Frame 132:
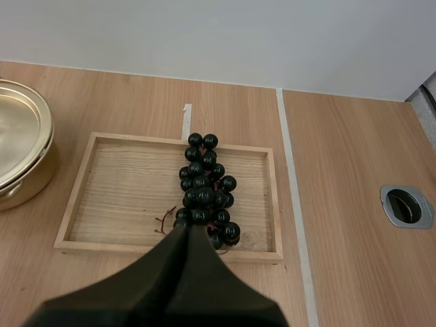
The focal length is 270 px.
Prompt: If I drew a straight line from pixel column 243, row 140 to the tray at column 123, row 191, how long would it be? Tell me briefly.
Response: approx 196 millimeters

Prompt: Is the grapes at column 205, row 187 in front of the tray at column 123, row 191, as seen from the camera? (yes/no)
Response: Yes.

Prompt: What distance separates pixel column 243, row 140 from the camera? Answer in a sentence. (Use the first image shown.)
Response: It's about 425 millimeters away.

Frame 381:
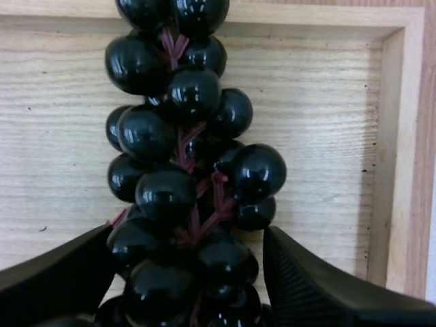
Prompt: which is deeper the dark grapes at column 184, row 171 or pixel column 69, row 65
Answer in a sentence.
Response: Pixel column 69, row 65 is the more distant one.

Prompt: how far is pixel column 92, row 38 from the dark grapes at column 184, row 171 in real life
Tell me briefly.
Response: Around 84 millimeters.

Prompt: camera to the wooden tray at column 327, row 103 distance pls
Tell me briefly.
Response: Somewhere near 127 millimeters.

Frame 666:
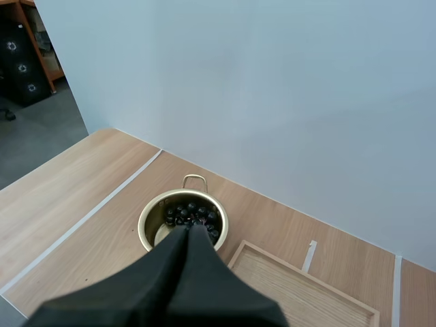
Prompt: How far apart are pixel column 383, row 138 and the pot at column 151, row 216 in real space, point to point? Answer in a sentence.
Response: It comes to 434 millimeters.

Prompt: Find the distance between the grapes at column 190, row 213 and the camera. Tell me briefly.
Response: Roughly 541 millimeters.

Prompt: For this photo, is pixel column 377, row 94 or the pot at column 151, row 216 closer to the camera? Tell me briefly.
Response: Closer: pixel column 377, row 94

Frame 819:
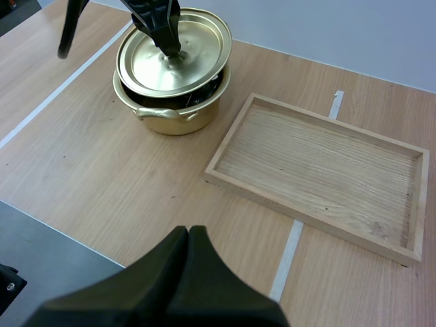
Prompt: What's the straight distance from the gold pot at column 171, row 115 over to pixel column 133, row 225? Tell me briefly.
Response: roughly 145 millimeters

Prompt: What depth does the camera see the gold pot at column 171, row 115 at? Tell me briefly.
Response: Roughly 325 millimeters.

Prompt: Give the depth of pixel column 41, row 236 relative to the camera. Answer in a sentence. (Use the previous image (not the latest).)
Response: Its depth is about 533 millimeters.

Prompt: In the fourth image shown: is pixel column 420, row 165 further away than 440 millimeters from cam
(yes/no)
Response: No.

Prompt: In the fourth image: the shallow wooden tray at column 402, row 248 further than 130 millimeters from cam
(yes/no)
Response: Yes.

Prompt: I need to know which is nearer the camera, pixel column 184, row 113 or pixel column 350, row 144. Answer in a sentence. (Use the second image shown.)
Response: Pixel column 184, row 113 is in front.

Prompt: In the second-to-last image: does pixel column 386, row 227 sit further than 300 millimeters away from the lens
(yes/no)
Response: Yes.

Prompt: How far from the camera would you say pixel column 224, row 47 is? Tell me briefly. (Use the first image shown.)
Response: Roughly 421 millimeters.

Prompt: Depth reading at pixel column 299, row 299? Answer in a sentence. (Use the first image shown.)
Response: The camera is 316 millimeters from pixel column 299, row 299.

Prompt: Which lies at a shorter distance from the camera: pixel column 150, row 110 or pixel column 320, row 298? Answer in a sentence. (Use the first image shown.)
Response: It's pixel column 320, row 298.

